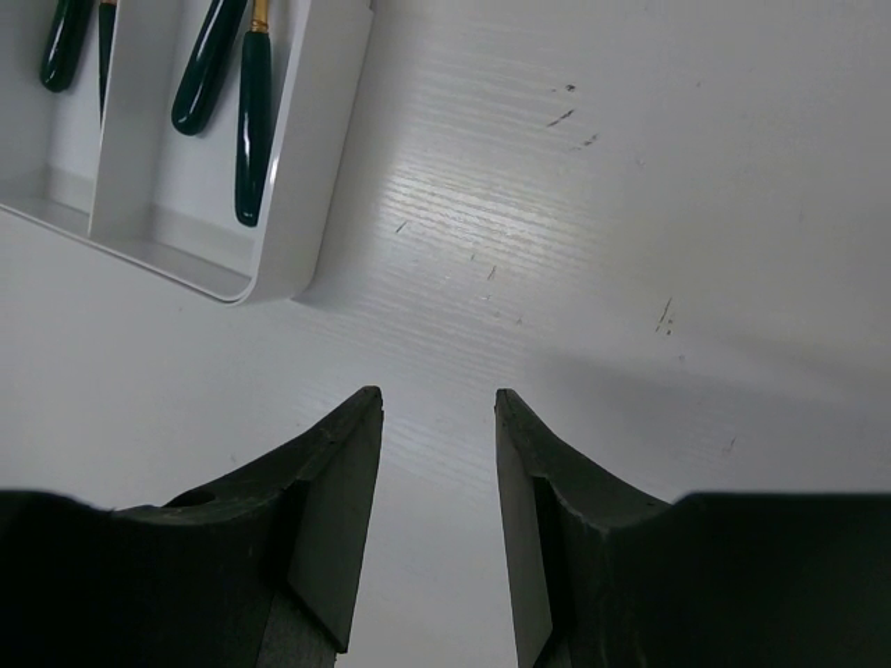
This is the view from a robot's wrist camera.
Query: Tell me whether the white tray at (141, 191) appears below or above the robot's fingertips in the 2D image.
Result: Above.
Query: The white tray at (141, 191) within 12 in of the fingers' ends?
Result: Yep.
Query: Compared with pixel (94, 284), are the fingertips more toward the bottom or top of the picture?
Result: Bottom.
